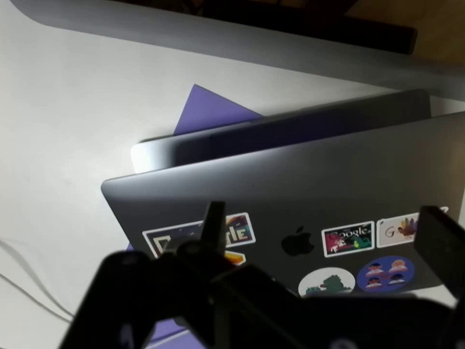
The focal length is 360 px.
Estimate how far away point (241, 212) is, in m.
0.312
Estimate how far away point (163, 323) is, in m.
0.423
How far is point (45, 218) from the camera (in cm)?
39.4
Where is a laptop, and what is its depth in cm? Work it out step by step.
Pixel: (348, 117)
Edge pixels: (132, 158), (429, 101)
Span in pixels = sqrt((429 - 132)^2 + (158 - 101)^2) = 302 px
Physical span: about 30.9 cm
Depth = focal length * physical span / span in pixels = 360 * 30.9 / 302 = 36.8 cm
